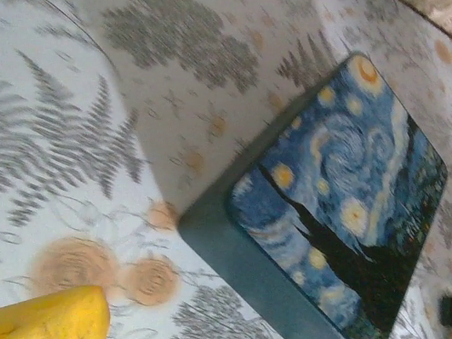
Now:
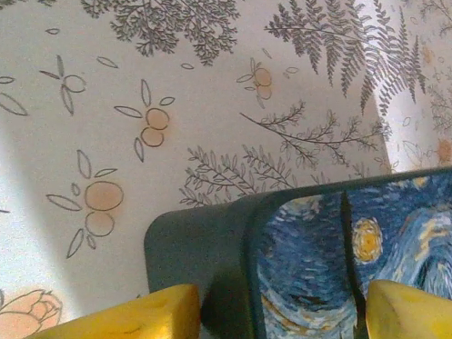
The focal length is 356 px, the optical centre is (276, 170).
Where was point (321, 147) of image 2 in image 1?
hidden
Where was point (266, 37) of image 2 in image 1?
[276, 77]
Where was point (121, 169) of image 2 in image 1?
[202, 147]
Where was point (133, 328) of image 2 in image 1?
on the gripper
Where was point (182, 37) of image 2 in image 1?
[229, 79]
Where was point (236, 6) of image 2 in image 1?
[257, 61]
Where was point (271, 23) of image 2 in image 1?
[279, 69]
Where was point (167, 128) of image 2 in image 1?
[224, 127]
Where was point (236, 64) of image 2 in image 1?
[259, 93]
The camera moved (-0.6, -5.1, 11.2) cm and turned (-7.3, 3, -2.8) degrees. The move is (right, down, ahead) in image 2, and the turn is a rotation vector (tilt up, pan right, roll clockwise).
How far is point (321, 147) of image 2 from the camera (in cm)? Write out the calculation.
In image 1: hidden, so can't triangulate
Estimated depth ≈ 20.1 cm
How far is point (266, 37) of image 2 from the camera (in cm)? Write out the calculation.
In image 1: (276, 77)
Lens distortion: small
With the camera's turn undone = (276, 77) rotated by (7.3, -3, 2.8) degrees = (263, 26)
Parallax in y = 26 - 37 = -11 px
Pixels from centre = 26 - 170 = -144 px
Depth = (focal length * move down - pixels from centre * move ahead) / parallax = (356 * (-5.1) - (-144) * 11.2) / (-11) = (-1815.6 - (-1612.8)) / (-11) = -202.8 / (-11) = 18.4 cm
